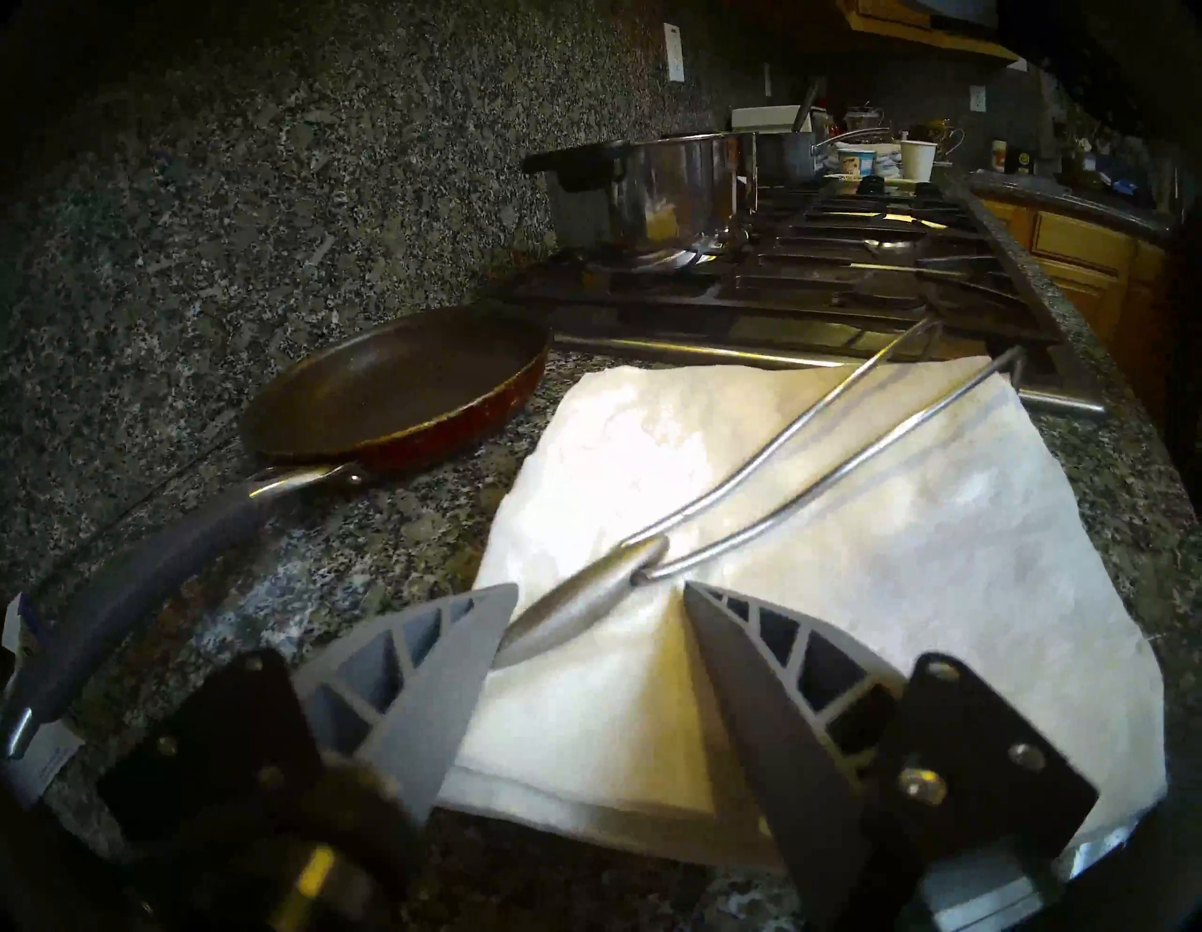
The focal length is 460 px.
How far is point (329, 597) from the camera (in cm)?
18.9
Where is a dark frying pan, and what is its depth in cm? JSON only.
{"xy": [419, 386], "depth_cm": 32.3}
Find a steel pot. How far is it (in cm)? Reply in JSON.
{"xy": [644, 198], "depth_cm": 34.5}
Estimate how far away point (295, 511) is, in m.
0.24
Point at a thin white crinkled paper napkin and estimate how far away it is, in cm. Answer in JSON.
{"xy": [953, 548], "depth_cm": 10.6}
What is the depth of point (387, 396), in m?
0.32
